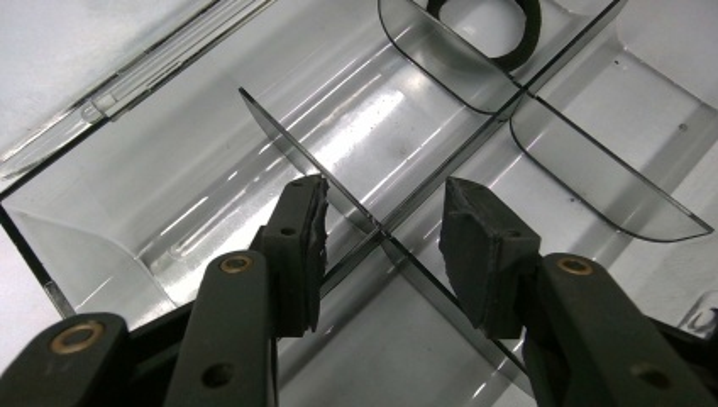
Point (251, 197) sits 0.125 m from the camera.
Between point (376, 53) and point (227, 190), the distance is 0.076 m.
Comparing how far point (376, 53) and point (336, 389) are from the camera, the farther is point (376, 53).
The Euclidean distance from point (578, 168) to point (251, 197) measures 0.106 m.
Depth-wise, of point (661, 214) and point (227, 190), the nearer is point (661, 214).
The estimated depth of point (602, 239) from the camera is 0.118 m.
The depth of point (578, 168) is 0.114 m.
